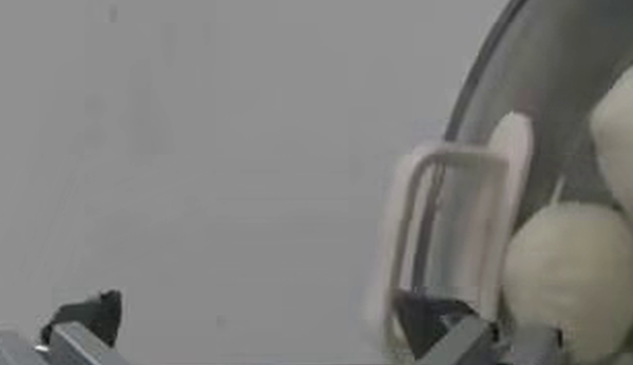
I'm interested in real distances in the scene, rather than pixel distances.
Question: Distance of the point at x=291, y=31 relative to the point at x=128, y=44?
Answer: ~13.5 cm

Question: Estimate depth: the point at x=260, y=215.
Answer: ~55.0 cm

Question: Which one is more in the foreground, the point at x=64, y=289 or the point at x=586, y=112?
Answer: The point at x=586, y=112

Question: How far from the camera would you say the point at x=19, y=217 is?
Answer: ~51.2 cm

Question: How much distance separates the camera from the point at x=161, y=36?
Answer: ~53.8 cm

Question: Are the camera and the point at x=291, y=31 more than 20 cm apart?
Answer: Yes

